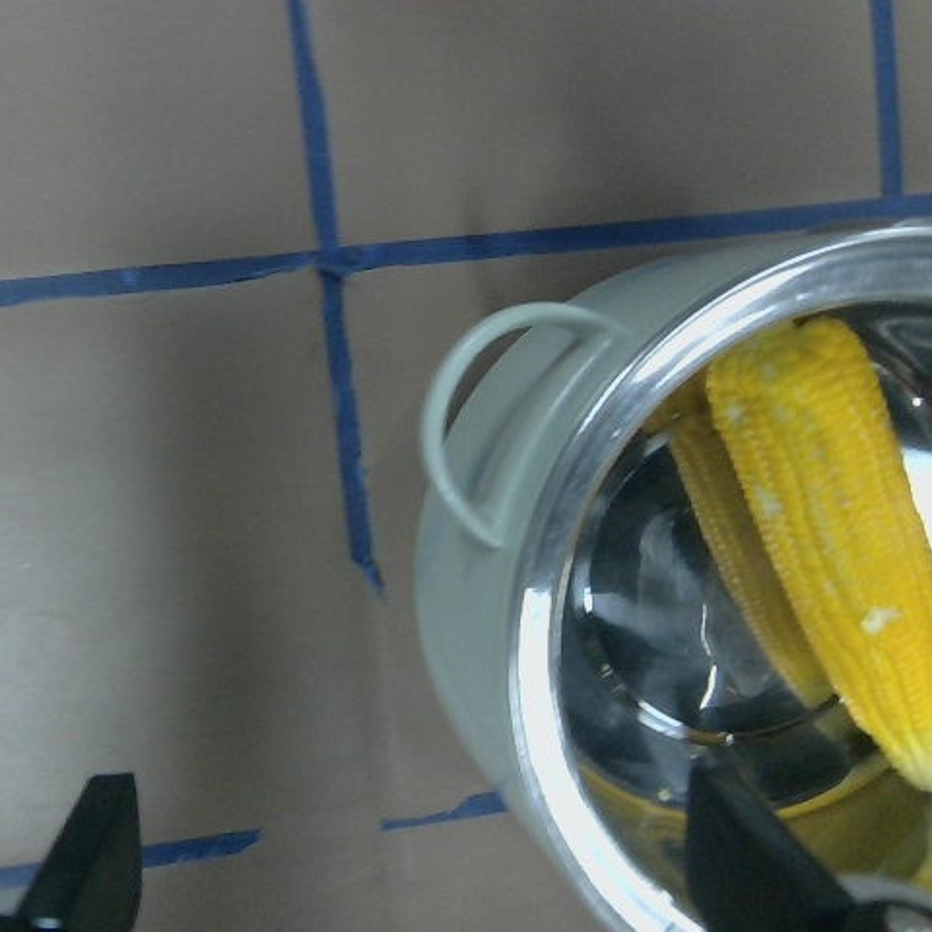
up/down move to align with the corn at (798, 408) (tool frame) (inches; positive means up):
2.4
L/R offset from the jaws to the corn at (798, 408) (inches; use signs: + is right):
5.8
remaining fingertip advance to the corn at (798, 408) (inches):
6.4
